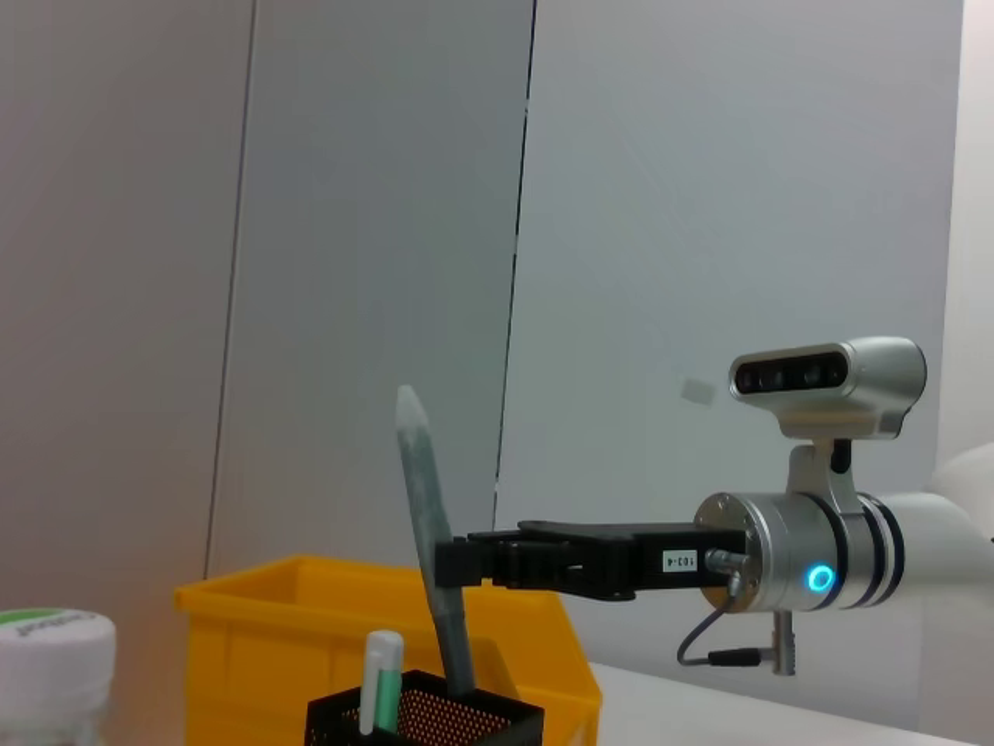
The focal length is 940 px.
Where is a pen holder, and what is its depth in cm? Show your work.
Position in the image: (482, 718)
Endpoints: (308, 707), (539, 707)
Apparent size = 539 - 308 = 231 px
Physical size ≈ 9.8 cm
Depth = focal length · physical size / apparent size = 940 · 9.8 / 231 = 39.9 cm
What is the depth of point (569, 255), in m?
0.961
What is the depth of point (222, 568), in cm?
62.9
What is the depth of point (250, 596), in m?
0.582
